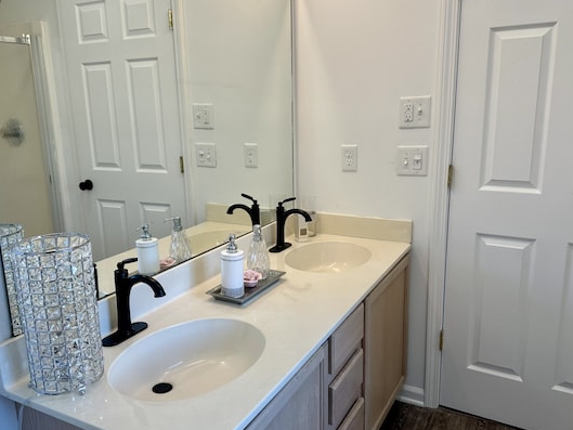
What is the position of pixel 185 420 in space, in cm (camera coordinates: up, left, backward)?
(-42, 21, -98)

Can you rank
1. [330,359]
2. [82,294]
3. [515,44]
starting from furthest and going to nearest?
[515,44], [330,359], [82,294]

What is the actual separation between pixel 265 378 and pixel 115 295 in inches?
20.0

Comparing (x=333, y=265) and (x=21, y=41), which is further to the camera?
(x=333, y=265)

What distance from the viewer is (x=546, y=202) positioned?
74.6 inches

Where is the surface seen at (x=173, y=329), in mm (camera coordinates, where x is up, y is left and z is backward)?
(-332, 326, -1387)

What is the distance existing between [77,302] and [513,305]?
1729 millimetres

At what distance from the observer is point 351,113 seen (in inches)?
85.7

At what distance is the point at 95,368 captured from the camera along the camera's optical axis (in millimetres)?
1116

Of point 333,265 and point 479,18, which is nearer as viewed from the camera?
point 479,18

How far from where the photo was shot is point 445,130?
2.00 m

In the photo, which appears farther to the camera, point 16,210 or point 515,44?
point 515,44

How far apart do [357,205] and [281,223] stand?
14.9 inches

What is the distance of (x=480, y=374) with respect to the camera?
2.18 meters

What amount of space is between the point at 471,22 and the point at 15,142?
5.44 ft

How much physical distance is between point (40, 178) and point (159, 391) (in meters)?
0.64

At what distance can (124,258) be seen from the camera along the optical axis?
1.46m

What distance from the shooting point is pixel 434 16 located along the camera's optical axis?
1946mm

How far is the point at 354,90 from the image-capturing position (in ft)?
7.05

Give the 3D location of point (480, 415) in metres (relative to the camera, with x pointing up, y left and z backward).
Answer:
(-0.91, -0.88, -2.21)

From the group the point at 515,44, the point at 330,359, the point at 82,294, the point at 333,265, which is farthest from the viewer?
the point at 333,265

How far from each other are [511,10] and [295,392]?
1.58 meters

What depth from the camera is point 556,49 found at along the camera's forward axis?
5.83 feet
